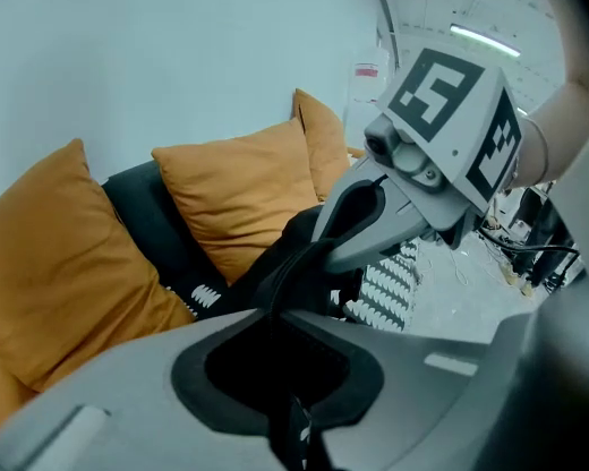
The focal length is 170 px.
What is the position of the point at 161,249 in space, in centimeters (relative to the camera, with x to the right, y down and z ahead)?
(-32.0, 3.8, 34.0)

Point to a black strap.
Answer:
(300, 264)

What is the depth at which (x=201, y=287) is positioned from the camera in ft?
1.33

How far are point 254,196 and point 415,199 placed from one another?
0.34m

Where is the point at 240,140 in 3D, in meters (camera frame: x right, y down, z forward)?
(-0.123, -0.225, 0.356)

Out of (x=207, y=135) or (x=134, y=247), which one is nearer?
(x=134, y=247)

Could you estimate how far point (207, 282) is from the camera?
42.1 centimetres

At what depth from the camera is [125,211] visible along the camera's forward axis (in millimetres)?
258

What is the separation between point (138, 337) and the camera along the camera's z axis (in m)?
0.19

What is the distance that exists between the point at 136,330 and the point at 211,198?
0.28 m

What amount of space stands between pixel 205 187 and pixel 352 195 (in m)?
0.27

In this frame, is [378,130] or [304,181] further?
[304,181]

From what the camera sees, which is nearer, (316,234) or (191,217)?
(316,234)

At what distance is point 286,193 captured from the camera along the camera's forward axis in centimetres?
48.8

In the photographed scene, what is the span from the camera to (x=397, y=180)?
12.0 cm

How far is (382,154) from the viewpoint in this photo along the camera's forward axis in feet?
0.39

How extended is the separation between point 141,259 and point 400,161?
39.5 cm

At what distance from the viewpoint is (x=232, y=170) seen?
0.33m
